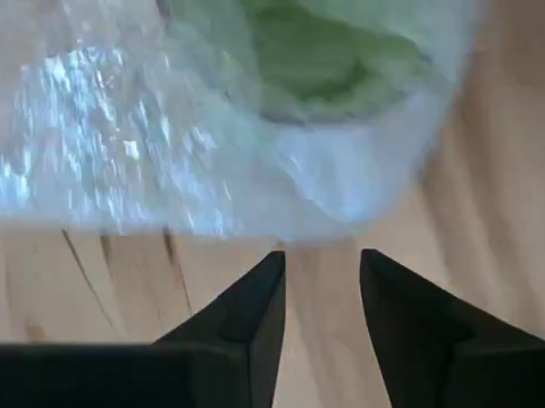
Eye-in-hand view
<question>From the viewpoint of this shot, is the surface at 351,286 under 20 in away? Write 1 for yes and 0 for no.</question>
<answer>1</answer>
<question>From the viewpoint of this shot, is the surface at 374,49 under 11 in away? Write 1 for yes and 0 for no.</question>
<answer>1</answer>
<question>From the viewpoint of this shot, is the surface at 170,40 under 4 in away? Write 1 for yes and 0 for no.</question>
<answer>0</answer>
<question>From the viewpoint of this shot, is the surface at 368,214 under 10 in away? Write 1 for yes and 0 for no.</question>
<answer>1</answer>
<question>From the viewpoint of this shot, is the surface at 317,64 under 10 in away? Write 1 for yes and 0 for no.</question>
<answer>1</answer>
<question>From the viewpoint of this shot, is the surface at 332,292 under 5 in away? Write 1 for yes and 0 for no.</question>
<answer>0</answer>
